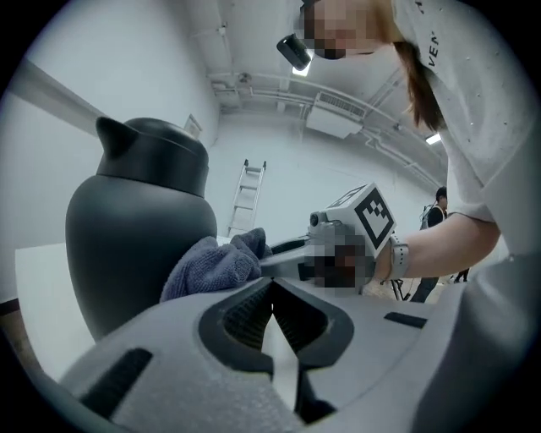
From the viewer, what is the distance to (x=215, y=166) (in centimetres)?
229.3

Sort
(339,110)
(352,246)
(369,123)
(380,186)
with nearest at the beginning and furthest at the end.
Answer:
1. (352,246)
2. (339,110)
3. (369,123)
4. (380,186)

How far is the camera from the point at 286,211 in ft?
7.574

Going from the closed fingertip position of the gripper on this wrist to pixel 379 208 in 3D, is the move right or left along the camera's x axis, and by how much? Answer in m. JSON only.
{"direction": "right", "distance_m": 0.115}

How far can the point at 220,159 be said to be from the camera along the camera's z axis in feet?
7.567

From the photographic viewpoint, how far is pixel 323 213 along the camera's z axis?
0.168 m

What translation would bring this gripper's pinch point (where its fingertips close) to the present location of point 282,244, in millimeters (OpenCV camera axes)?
(10, -12, 74)

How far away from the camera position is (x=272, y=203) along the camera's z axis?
230.4 centimetres

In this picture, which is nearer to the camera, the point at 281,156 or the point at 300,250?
the point at 300,250

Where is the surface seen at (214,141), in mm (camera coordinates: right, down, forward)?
(-1184, -1574, 2330)

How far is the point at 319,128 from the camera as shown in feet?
7.217

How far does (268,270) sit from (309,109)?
297.0cm

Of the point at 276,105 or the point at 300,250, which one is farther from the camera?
the point at 276,105

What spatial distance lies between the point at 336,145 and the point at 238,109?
2.232 metres

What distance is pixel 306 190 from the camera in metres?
2.339

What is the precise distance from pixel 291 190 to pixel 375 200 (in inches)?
89.46

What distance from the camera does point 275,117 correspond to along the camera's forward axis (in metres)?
2.365

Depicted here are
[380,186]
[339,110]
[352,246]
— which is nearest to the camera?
[352,246]

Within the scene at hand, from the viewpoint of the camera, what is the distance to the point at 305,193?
233.7cm

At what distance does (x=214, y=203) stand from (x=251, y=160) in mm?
1082

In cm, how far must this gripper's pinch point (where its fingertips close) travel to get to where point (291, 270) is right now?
1.4

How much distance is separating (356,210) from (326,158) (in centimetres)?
277.1

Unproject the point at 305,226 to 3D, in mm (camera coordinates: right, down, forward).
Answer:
(645, 181, 2313)

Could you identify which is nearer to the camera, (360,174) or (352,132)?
(352,132)

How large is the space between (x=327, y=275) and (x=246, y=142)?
2.768 metres

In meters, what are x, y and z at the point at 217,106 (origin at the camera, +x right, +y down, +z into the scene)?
(-1.081, -2.254, 2.010)
